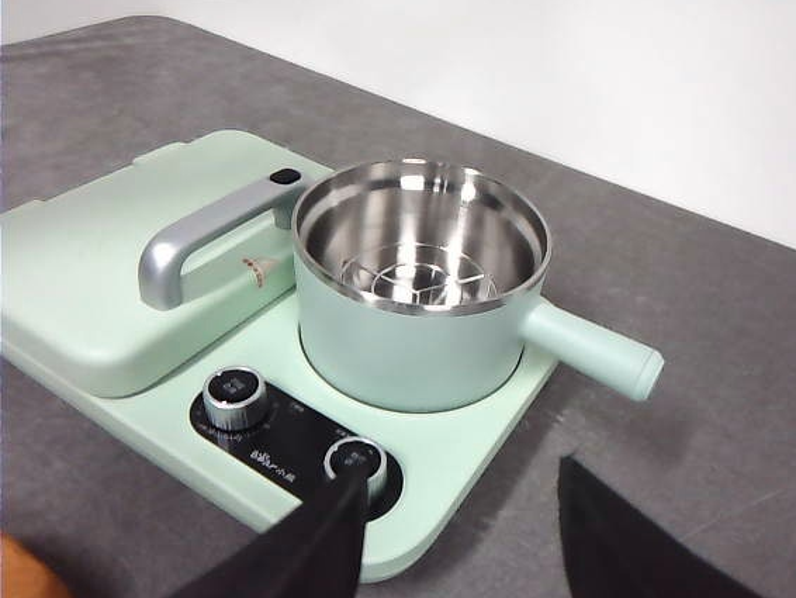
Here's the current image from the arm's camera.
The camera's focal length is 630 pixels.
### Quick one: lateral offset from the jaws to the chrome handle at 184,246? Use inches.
6.3 inches to the left, approximately.

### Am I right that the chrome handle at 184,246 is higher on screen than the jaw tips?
Yes.

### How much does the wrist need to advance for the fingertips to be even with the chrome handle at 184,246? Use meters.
The chrome handle at 184,246 is 0.256 meters ahead.

